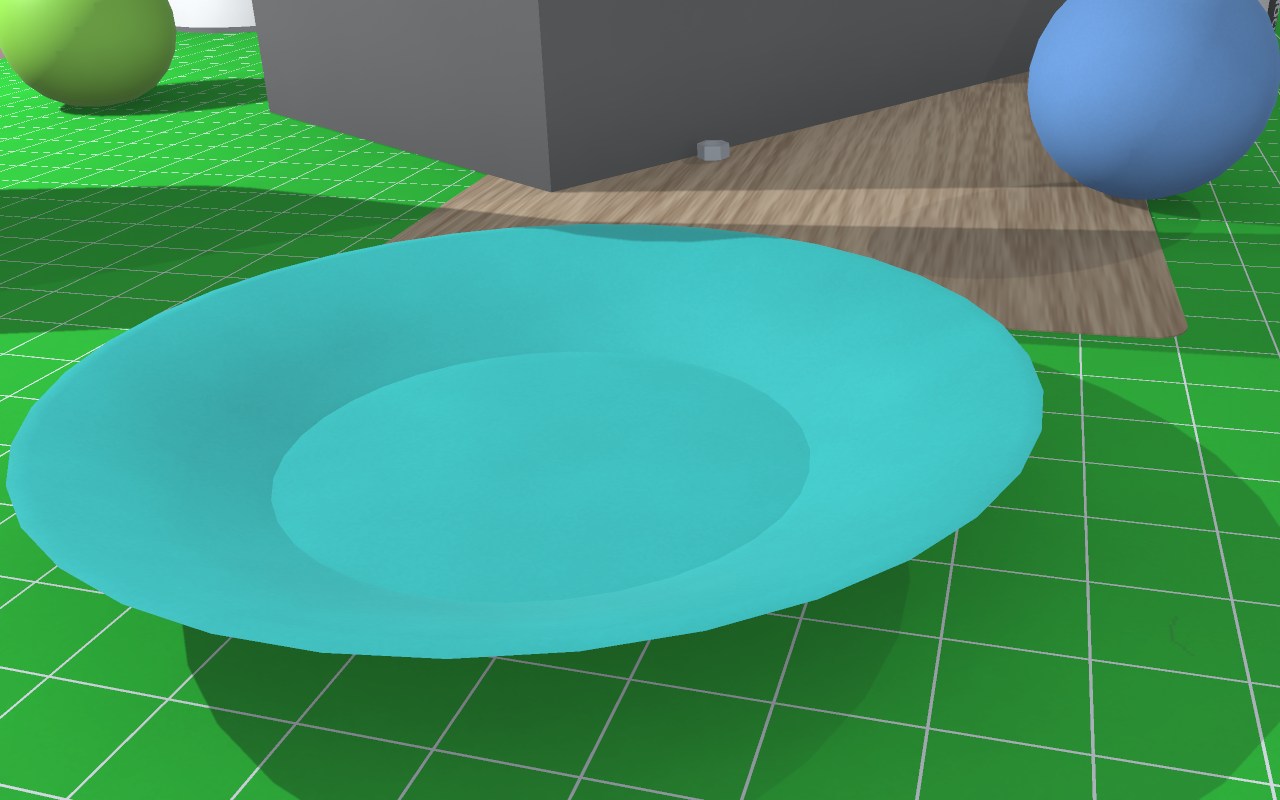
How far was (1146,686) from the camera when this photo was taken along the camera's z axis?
0.161 metres

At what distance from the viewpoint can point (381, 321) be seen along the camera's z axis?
0.262 meters

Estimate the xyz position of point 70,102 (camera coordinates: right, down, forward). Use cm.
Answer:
(-25.3, -13.2, 54.7)

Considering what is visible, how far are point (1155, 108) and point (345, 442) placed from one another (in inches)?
9.06

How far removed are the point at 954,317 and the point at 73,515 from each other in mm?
152

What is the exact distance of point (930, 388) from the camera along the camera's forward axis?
8.40 inches

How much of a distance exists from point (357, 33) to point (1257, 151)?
0.318m

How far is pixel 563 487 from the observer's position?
208 mm

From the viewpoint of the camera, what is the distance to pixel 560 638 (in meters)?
0.139

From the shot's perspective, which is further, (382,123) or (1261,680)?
(382,123)

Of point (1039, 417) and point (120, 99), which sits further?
point (120, 99)

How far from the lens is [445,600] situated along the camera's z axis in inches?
6.99

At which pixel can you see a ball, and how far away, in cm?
[1153,91], 32.4 cm

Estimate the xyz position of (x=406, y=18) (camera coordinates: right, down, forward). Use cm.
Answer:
(-8.1, -13.3, 42.9)

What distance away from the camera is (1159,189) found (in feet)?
1.133

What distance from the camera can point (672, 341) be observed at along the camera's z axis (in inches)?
10.22

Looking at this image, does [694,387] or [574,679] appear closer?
[574,679]

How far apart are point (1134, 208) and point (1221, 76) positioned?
0.150 ft
